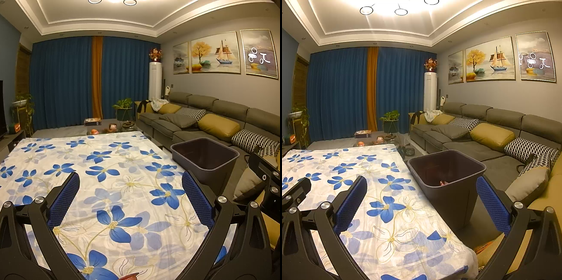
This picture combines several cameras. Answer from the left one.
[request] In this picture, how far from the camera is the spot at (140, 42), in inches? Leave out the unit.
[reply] 117
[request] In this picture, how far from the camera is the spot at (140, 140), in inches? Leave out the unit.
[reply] 28
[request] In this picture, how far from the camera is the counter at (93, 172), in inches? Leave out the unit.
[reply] 16
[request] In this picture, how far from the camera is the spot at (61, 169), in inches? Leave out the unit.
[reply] 16
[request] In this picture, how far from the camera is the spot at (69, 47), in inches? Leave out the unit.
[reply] 92
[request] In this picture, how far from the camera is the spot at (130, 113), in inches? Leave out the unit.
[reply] 60
